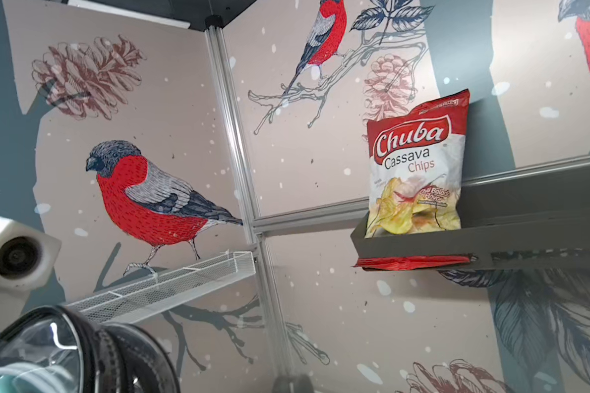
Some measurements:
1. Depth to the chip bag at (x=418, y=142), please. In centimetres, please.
53.4
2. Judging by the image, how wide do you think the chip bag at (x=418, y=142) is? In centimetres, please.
15.3
